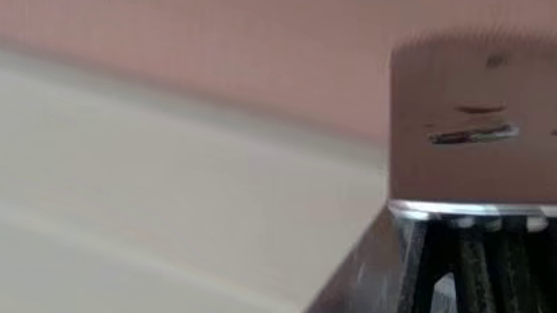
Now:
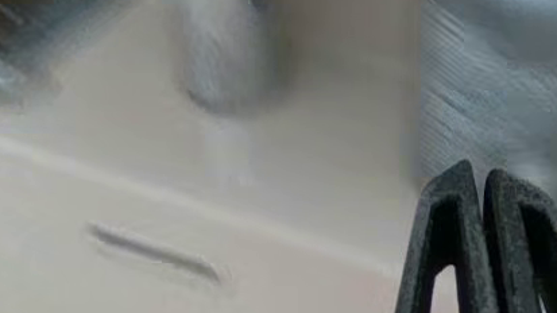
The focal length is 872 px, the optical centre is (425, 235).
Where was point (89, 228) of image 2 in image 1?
out of view
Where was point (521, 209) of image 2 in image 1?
on the gripper
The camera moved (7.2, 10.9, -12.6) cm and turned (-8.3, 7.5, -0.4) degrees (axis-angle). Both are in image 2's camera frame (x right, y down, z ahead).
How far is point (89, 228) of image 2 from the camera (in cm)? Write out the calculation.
Same point in image 1: out of view, so can't triangulate
Depth by eye: about 38.0 cm
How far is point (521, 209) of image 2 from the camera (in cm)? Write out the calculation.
Same point in image 1: it moves with the camera, so can't triangulate
Depth by eye: about 11.8 cm
